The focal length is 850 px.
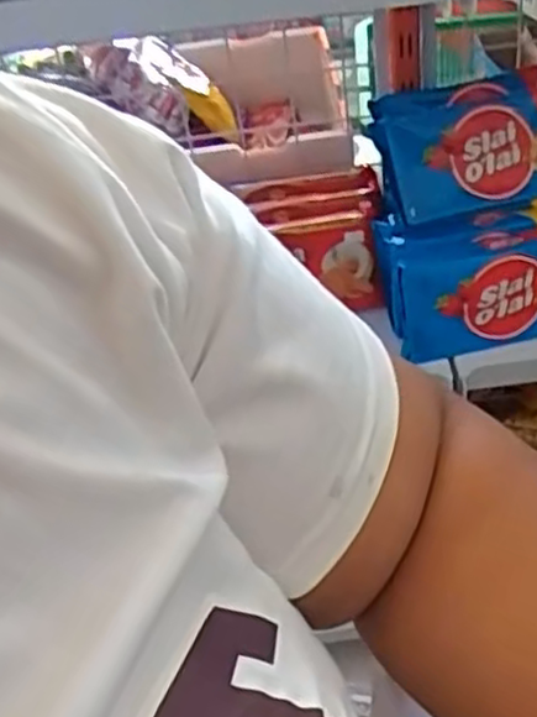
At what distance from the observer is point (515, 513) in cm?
31.0

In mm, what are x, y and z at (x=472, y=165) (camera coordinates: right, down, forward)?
(220, -208, 908)

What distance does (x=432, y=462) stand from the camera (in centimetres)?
32.2

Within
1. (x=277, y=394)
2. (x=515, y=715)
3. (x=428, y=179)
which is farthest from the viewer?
(x=428, y=179)

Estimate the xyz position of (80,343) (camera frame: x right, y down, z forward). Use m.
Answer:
(-0.045, -0.004, 0.209)

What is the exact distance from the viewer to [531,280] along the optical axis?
879 millimetres

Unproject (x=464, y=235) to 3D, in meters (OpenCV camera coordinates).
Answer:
(0.208, -0.129, 0.889)

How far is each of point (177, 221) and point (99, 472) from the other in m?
0.07

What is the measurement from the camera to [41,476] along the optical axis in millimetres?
190

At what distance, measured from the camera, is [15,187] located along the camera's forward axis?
0.693ft

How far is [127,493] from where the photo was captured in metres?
0.20

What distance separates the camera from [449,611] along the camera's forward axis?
299 millimetres

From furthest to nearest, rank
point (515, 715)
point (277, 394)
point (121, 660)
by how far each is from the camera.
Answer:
1. point (515, 715)
2. point (277, 394)
3. point (121, 660)

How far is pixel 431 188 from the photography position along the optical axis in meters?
0.90

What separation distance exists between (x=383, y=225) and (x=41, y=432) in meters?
0.77

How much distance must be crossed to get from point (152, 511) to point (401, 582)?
139mm

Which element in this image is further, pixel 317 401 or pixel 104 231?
pixel 317 401

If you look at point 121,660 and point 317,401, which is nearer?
point 121,660

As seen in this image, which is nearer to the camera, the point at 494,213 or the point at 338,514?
the point at 338,514

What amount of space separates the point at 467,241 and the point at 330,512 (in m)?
0.66

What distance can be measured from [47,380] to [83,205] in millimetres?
45

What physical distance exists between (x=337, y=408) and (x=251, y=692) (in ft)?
0.30

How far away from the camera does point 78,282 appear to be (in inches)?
8.31
